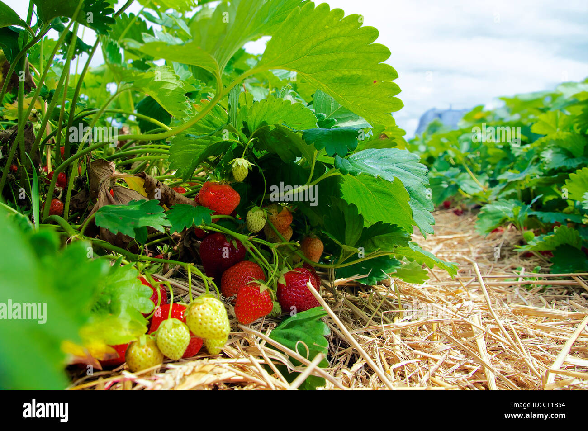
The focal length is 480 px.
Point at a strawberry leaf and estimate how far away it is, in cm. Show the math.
Position in the image: (391, 172)
Edges: (360, 152), (434, 207)
Size in pixels = √((434 - 360)² + (207 - 152)²) = 92 px
Real size ≈ 7.3 cm
Depth = focal length × real size / size in pixels = 480 × 7.3 / 92 = 38.1 cm
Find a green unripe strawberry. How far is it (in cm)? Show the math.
Position in the image: (207, 318)
Edges: (192, 303), (226, 336)
Size in pixels = √((226 - 192)² + (336 - 303)²) = 47 px
Real size ≈ 2.9 cm
Depth = focal length × real size / size in pixels = 480 × 2.9 / 47 = 29.6 cm
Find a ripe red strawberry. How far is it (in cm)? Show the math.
Position in the image: (180, 317)
Edges: (159, 307), (199, 351)
Size in pixels = √((199 - 159)² + (351 - 307)²) = 59 px
Real size ≈ 3.7 cm
Depth = focal length × real size / size in pixels = 480 × 3.7 / 59 = 30.1 cm
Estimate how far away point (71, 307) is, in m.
0.179
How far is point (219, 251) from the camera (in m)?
0.382
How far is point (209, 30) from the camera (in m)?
0.258
